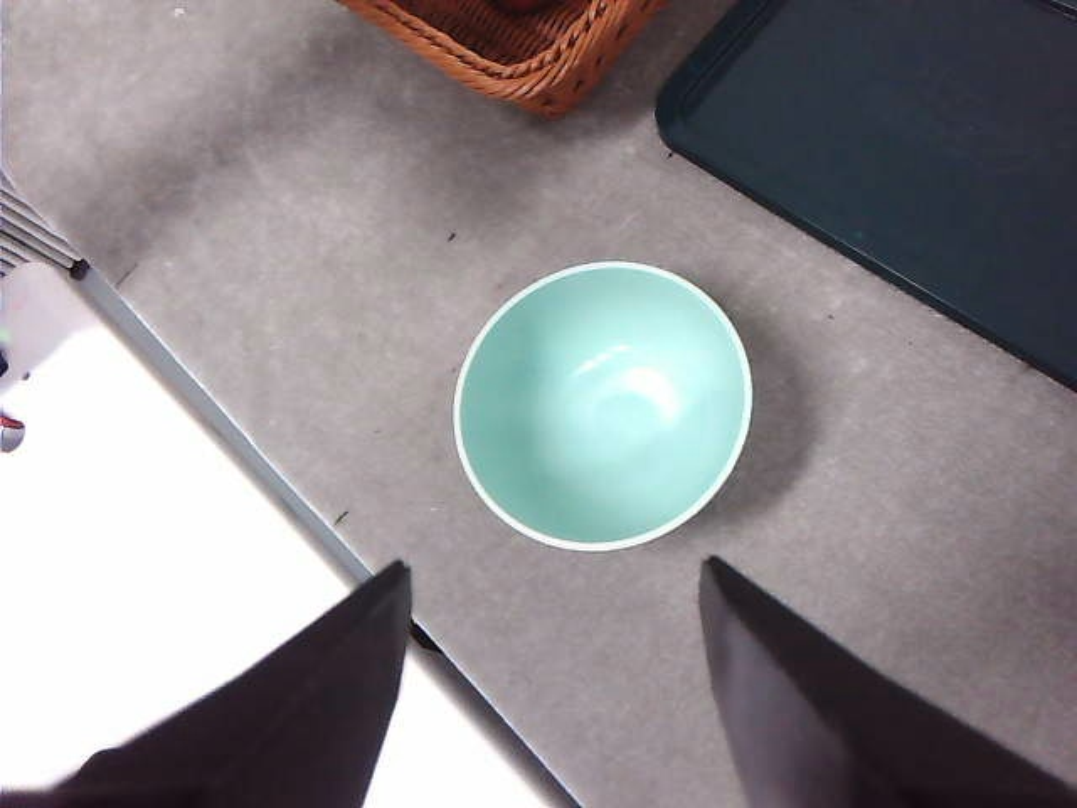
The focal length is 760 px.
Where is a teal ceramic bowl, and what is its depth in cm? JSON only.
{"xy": [603, 403], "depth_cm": 35.8}
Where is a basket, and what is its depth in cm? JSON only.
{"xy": [541, 59], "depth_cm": 35.0}
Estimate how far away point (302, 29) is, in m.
0.494
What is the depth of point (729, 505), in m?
0.330
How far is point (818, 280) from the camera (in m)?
0.348
